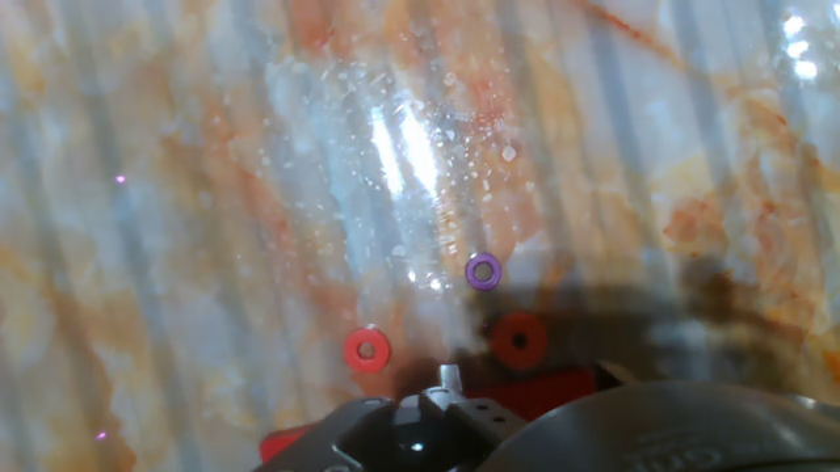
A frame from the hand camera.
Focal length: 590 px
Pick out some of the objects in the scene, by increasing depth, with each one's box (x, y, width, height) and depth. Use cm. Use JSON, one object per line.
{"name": "red ring", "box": [344, 328, 46, 46], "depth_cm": 32.2}
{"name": "red ring", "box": [491, 312, 56, 59], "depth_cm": 32.2}

